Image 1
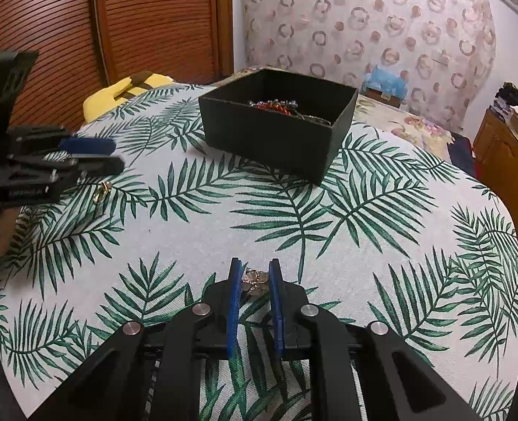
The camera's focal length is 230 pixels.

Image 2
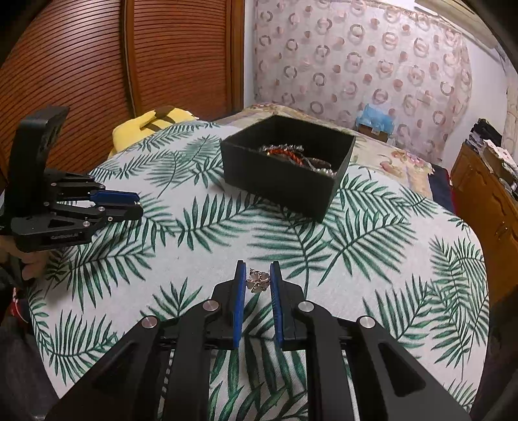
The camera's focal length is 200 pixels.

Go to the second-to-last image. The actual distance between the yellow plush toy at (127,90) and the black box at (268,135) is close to 66.7 cm.
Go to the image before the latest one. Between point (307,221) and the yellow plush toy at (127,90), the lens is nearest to point (307,221).
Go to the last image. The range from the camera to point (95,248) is 17.0 cm.
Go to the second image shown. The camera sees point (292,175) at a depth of 18.1 cm.
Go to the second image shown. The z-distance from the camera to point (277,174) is 19.0 cm.
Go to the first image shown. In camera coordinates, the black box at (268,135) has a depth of 18.1 cm.
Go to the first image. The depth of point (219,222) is 16.5 cm.
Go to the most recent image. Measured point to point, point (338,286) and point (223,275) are 9.7 cm apart.
